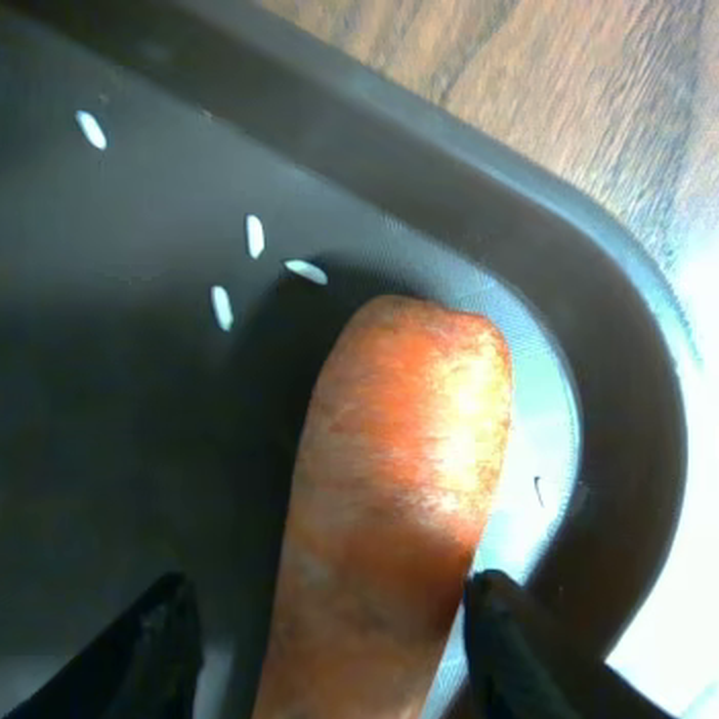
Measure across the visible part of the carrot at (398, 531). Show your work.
True span ≈ 2.7 cm
Opposite edges: (289, 508), (473, 548)
Apparent span = √((473 − 289)² + (548 − 508)²) = 188 px
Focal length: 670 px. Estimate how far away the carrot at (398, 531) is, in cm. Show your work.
Depth = focal length × true span ÷ apparent span = 670 × 2.7 ÷ 188 = 9.6 cm
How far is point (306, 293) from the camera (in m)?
0.11
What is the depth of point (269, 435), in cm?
11.3
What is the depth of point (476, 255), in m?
0.11
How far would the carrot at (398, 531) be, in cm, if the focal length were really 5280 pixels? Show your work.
Depth = focal length × true span ÷ apparent span = 5280 × 2.7 ÷ 188 = 75.8 cm
